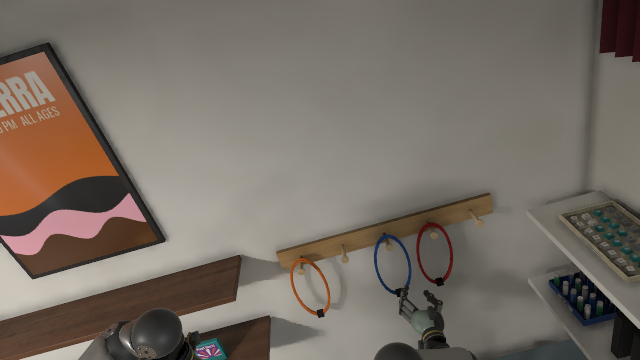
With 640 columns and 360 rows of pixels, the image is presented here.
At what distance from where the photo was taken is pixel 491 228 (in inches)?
49.64

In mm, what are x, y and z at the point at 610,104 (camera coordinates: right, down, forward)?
(750, -195, 1012)

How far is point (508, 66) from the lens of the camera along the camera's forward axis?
1.014 m

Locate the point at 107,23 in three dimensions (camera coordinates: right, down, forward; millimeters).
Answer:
(-483, -356, 891)

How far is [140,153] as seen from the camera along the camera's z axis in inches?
41.11

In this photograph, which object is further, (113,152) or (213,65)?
(113,152)

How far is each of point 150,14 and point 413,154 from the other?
75.1cm

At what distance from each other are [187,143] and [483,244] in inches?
38.34

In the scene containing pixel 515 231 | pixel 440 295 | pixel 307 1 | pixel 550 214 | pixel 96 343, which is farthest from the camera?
pixel 440 295

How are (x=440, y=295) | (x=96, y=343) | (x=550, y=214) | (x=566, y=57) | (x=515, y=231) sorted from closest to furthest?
(x=96, y=343)
(x=566, y=57)
(x=550, y=214)
(x=515, y=231)
(x=440, y=295)

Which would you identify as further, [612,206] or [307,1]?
[612,206]

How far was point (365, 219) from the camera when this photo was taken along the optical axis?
1204 mm

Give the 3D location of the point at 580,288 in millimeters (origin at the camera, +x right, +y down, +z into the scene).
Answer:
(790, 329, 1189)

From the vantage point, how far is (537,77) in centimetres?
103.5

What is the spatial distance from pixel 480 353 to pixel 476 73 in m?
1.126

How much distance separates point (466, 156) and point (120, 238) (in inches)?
40.64

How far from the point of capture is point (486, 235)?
1.273 m

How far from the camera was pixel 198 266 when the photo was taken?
1.232m

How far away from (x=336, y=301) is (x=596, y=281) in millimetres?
759

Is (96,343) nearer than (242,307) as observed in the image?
Yes

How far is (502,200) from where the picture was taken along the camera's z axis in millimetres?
1213

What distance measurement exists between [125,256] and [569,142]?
4.464 ft

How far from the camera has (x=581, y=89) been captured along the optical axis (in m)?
1.061
